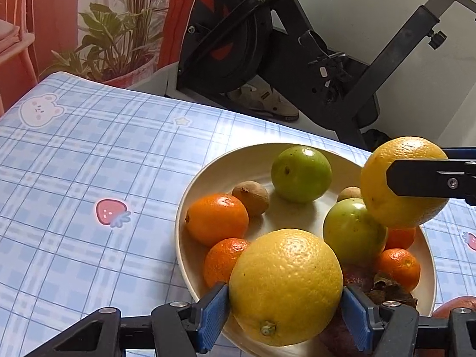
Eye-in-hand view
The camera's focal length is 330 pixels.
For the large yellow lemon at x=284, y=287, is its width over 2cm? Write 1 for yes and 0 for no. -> 1
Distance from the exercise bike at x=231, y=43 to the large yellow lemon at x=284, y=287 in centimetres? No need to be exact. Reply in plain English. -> Somewhere around 101cm.
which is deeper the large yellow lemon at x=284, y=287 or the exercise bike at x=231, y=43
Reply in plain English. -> The exercise bike lies farther out.
